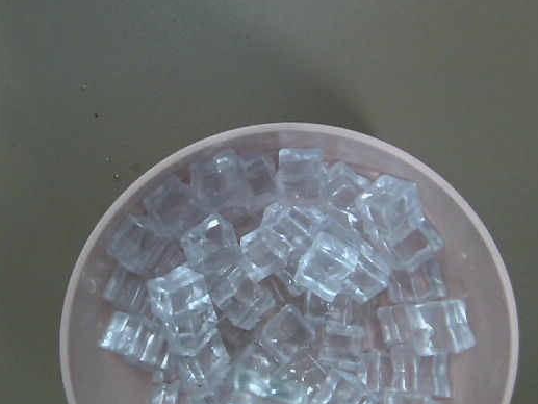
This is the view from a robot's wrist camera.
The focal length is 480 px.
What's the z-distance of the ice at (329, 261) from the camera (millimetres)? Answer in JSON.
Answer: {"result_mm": 239}
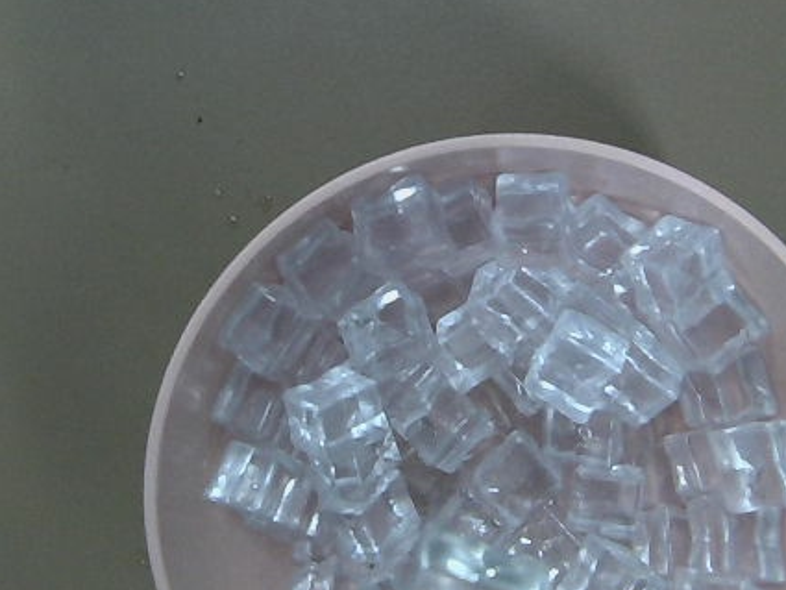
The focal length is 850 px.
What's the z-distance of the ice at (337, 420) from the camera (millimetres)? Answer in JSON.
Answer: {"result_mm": 269}
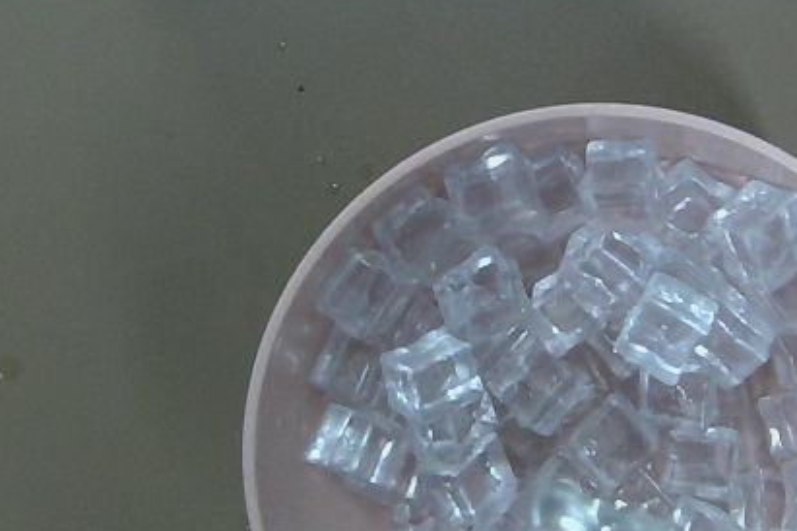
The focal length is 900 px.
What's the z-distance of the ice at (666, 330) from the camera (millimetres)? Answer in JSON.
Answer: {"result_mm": 277}
